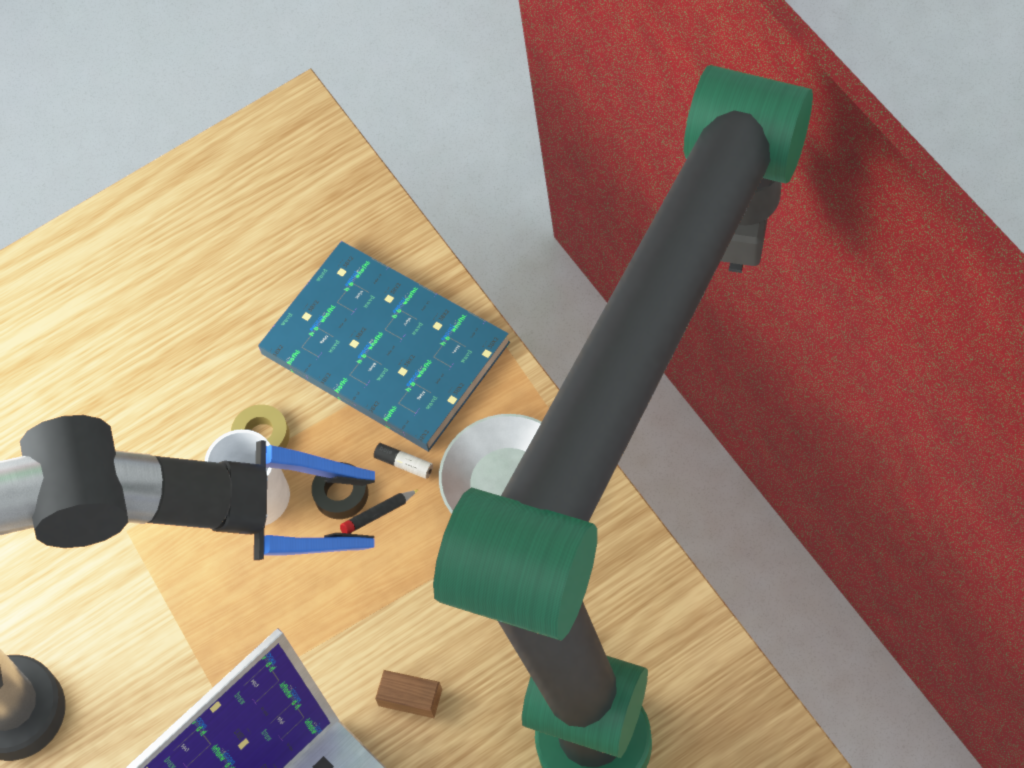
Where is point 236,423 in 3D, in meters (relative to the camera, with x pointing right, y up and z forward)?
(-0.306, -0.044, 2.316)

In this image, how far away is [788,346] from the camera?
8.302 feet

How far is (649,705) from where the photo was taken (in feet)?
7.028

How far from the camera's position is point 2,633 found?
2.248 meters

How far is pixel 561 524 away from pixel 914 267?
2.227ft

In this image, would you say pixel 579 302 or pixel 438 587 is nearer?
pixel 438 587

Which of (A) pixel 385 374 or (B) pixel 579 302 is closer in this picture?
(A) pixel 385 374

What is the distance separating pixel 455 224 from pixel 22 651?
1243 mm

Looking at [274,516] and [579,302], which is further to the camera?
[579,302]

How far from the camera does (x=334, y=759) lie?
7.006ft

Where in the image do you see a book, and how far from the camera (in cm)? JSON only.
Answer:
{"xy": [384, 345], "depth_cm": 234.1}

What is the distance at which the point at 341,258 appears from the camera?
2399 mm

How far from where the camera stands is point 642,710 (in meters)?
2.106

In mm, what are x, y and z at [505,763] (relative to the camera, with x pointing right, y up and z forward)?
(-7, -387, 2129)

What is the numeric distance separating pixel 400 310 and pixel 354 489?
22.4 centimetres

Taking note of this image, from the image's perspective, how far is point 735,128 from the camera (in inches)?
73.50

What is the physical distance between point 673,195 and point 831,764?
64.2cm

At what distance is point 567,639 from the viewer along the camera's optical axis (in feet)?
5.461
